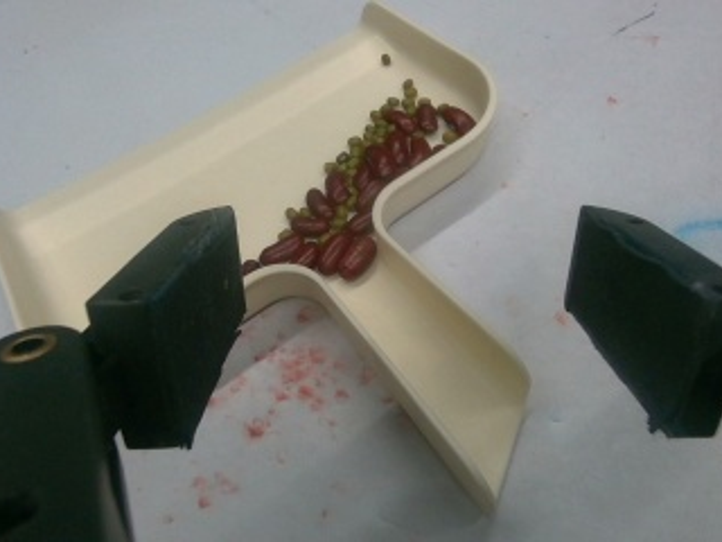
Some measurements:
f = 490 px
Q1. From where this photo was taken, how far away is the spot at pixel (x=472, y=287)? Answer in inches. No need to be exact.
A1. It's 6 inches away.

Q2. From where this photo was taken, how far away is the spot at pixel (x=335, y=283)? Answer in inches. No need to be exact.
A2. It's 6 inches away.

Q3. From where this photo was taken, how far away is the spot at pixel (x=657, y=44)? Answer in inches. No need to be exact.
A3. It's 8 inches away.

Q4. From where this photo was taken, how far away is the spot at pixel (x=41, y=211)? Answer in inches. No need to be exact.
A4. It's 8 inches away.

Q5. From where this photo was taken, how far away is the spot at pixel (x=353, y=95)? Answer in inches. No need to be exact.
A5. It's 8 inches away.

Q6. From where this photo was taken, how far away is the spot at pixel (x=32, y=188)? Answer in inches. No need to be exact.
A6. It's 8 inches away.

